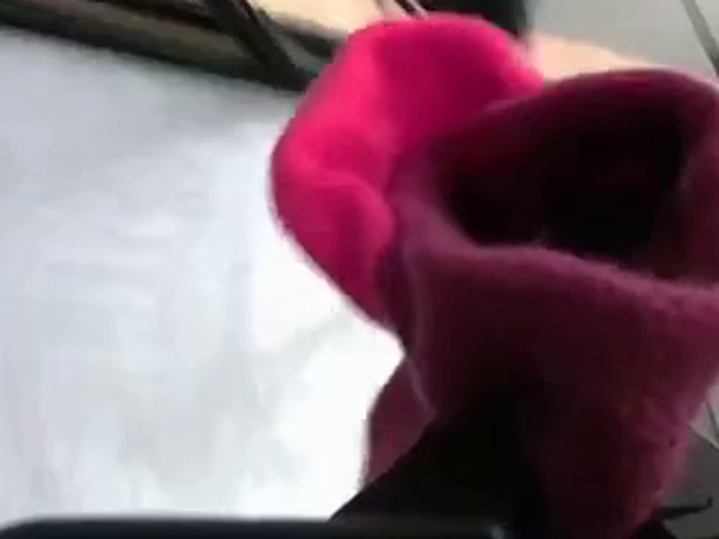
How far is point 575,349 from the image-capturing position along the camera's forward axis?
0.221 ft

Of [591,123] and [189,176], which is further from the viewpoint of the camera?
[189,176]

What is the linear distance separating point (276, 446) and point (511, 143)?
35.2 cm

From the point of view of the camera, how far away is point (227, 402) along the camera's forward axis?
1.385 feet

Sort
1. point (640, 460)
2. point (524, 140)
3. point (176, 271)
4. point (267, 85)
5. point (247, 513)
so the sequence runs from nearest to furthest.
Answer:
point (640, 460)
point (524, 140)
point (247, 513)
point (176, 271)
point (267, 85)

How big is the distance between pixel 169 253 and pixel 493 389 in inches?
16.32

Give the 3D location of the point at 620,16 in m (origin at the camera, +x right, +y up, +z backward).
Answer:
(0.917, 0.893, -2.400)

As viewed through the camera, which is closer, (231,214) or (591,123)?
(591,123)

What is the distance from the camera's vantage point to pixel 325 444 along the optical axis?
0.422 metres

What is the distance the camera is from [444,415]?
76 millimetres

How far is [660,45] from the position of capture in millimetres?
2361

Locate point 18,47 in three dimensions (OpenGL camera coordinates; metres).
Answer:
(-0.232, 0.154, -0.531)

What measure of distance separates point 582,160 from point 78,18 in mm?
544

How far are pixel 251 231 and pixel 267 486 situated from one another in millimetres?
172

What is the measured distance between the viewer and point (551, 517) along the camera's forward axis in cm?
6.7

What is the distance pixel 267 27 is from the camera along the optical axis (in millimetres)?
540

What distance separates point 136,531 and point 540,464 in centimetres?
4.3

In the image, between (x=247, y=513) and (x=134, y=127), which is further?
(x=134, y=127)

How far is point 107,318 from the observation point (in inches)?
17.07

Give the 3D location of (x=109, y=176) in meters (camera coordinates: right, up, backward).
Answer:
(-0.158, 0.061, -0.491)

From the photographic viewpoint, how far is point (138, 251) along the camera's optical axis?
46.3 cm

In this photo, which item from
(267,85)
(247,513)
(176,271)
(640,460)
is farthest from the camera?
(267,85)

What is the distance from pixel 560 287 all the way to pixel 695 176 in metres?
0.021
